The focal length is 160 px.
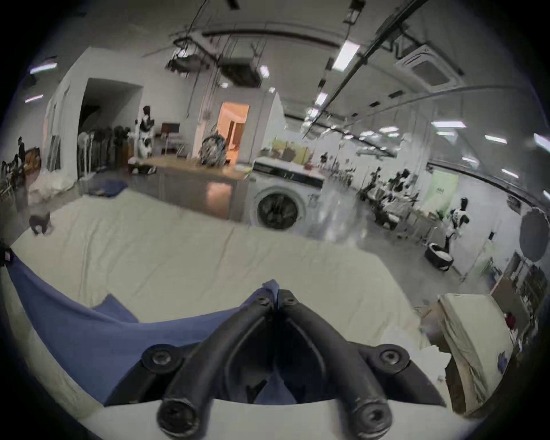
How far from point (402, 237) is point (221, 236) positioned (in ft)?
13.700

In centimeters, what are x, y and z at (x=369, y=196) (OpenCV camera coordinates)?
(368.7, -91.0, 561.0)

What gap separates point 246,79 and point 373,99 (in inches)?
238.62

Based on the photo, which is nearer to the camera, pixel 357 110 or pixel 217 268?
pixel 217 268

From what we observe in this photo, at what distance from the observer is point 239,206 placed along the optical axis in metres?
1.391

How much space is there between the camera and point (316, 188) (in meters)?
1.244

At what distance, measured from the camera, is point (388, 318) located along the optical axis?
0.437 meters

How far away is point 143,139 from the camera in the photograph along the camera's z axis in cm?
250.2

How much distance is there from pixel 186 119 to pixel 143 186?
12.659 feet

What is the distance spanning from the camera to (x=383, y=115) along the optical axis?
17.426 feet

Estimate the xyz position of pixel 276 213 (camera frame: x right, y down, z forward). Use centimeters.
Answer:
(0.8, -5.7, 141.0)

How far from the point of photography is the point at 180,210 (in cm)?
81.3

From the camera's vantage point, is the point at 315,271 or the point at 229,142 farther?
the point at 229,142

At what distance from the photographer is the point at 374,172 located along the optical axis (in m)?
5.551

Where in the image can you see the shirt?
(89,330)

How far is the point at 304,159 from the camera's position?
7108 mm

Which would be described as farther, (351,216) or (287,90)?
(287,90)

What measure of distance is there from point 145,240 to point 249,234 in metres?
0.472
